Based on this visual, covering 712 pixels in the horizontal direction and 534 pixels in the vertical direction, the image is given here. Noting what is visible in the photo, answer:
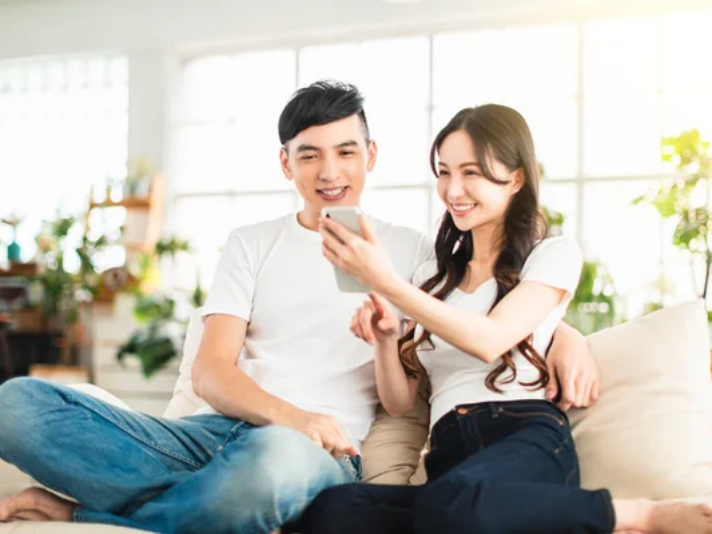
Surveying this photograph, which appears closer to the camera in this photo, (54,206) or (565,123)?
(565,123)

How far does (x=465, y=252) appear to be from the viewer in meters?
1.83

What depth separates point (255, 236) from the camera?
1984 mm

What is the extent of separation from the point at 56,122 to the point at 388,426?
231 inches

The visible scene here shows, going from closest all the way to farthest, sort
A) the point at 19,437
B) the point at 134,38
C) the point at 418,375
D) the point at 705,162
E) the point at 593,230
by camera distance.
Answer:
the point at 19,437
the point at 418,375
the point at 705,162
the point at 593,230
the point at 134,38

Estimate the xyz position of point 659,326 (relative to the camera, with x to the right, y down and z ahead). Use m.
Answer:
(0.64, 0.13, 1.73)

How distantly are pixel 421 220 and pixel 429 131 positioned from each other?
1.98 ft

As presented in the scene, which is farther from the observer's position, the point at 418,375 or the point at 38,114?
the point at 38,114

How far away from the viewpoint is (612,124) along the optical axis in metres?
5.13

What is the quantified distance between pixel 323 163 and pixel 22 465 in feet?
2.92

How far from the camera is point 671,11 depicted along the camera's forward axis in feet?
16.3

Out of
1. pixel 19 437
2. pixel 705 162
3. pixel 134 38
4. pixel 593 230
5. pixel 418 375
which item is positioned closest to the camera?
pixel 19 437

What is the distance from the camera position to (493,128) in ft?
5.56

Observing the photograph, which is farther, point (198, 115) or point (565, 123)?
point (198, 115)

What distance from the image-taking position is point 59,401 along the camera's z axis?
1522mm

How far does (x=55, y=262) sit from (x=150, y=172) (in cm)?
104

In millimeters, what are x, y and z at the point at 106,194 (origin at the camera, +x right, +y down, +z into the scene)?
(-1841, -537, 6082)

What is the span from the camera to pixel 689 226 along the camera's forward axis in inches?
165

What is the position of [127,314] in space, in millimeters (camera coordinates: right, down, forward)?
(-1501, 312, 5420)

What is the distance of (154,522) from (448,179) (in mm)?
896

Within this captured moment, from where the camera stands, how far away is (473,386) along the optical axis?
1.63 m

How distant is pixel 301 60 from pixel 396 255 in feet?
13.9

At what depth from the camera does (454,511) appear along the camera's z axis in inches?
50.2
